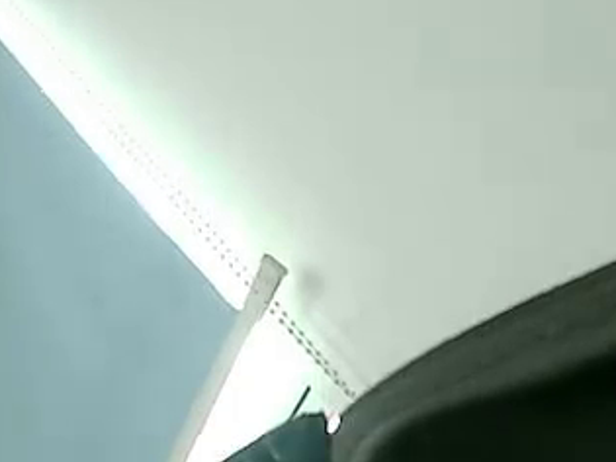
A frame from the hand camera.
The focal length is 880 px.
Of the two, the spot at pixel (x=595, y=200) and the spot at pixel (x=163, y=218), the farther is the spot at pixel (x=163, y=218).
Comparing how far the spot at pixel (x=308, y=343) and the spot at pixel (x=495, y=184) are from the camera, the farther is the spot at pixel (x=308, y=343).
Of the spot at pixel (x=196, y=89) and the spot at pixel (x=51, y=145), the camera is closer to the spot at pixel (x=196, y=89).
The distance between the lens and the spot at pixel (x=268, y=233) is 71.9 cm.
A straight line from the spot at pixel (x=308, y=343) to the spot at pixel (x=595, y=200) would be 26.4 cm long.
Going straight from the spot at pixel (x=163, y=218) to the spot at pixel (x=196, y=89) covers 11.4 cm.
